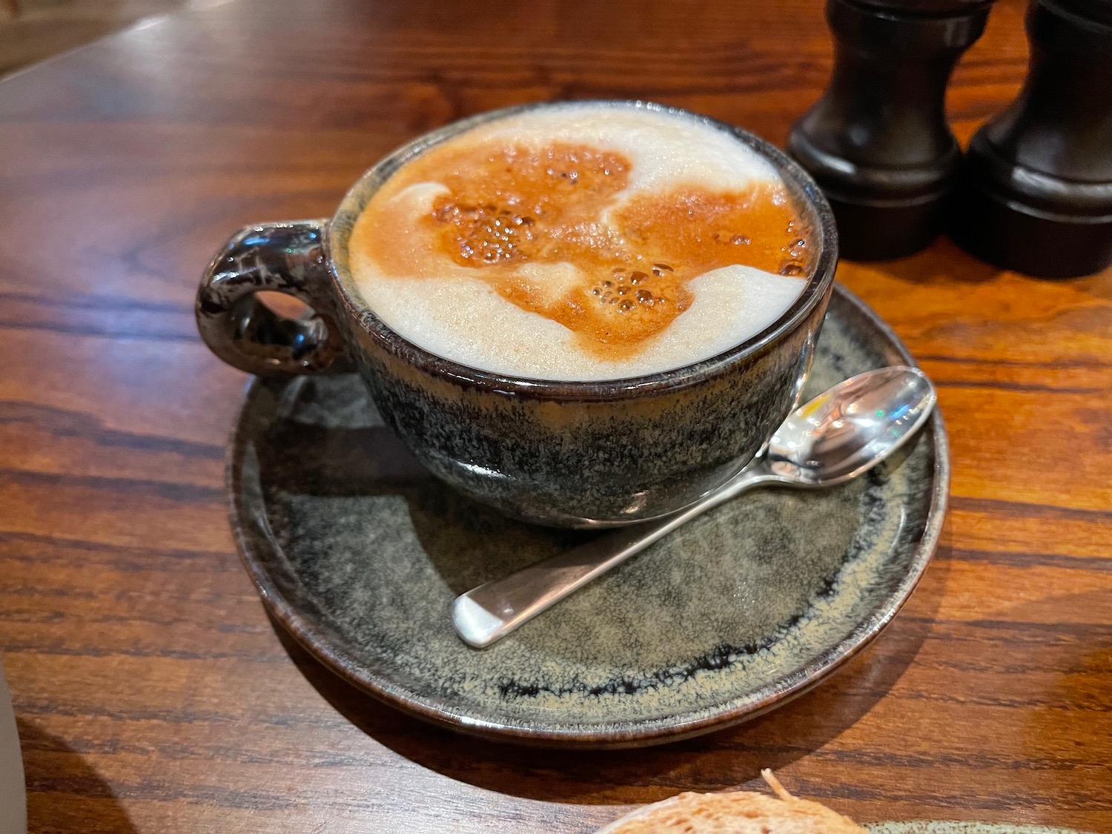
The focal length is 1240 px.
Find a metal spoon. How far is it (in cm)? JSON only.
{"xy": [785, 462], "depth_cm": 27.8}
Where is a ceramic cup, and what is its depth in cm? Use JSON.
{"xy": [504, 413], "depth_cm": 22.4}
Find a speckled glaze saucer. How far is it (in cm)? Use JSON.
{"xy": [600, 638], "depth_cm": 24.4}
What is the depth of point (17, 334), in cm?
34.2
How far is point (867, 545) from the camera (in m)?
0.258
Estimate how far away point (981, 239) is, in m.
0.355
